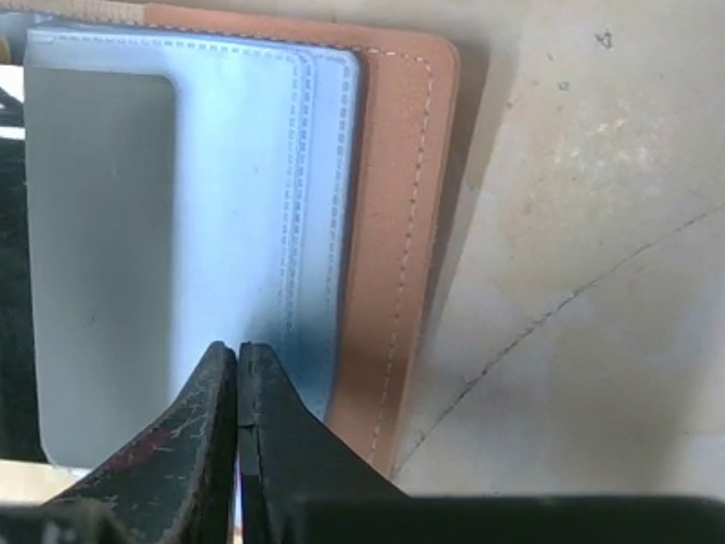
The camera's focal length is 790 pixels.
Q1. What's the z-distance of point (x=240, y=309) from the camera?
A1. about 0.146 metres

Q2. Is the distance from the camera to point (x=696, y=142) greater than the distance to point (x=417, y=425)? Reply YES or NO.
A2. NO

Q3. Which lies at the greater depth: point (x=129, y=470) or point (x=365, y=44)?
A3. point (x=365, y=44)

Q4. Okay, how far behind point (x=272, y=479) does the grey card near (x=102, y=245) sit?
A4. about 0.062 metres

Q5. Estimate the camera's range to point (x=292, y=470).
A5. about 0.086 metres

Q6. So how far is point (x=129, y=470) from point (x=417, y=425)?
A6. about 0.070 metres

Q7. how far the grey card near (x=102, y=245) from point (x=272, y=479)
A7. about 0.079 metres

